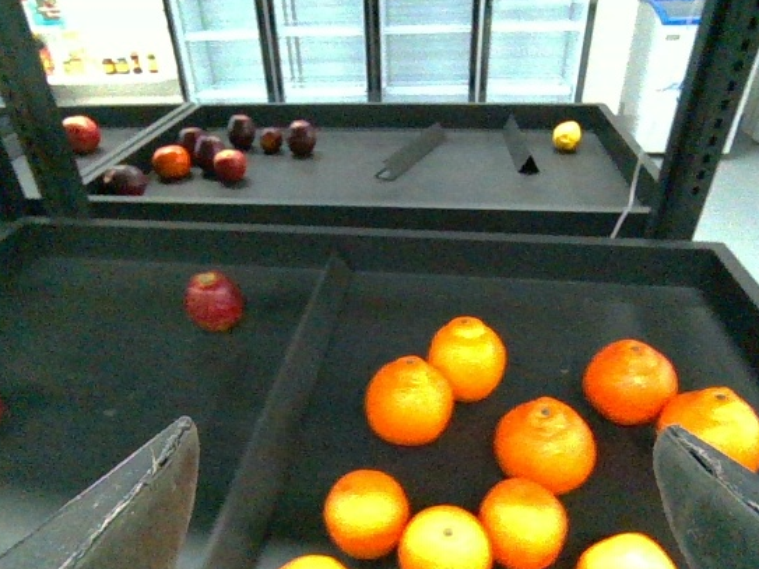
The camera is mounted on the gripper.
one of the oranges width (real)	9.8 cm.
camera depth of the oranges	51.8 cm.
